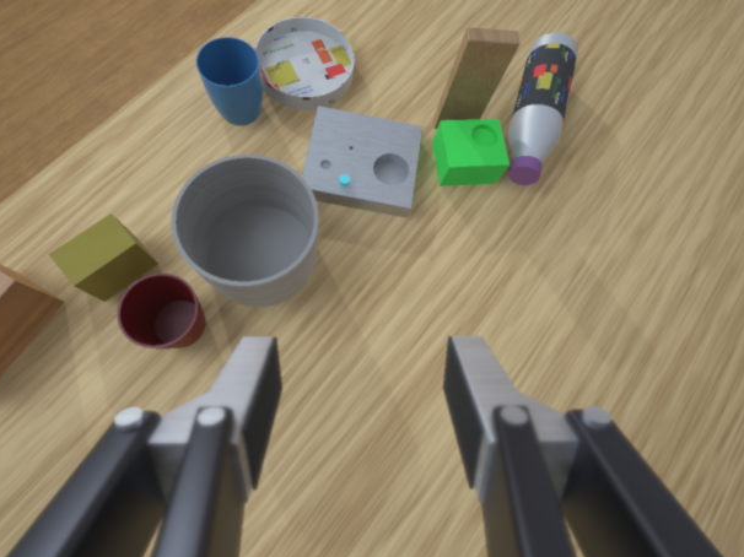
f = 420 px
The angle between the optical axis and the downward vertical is 19°.
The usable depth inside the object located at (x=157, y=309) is 5.0cm.
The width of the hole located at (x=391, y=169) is 3.6cm.
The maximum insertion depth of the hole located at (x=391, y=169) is 1.5cm.
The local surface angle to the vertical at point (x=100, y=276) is 1°.
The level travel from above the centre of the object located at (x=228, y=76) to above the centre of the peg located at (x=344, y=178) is 14.5cm.
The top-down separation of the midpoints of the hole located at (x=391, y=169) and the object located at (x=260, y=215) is 15.1cm.
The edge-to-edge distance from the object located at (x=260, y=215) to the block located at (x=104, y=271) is 3.9cm.
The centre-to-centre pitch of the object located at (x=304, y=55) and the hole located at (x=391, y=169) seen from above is 16.0cm.
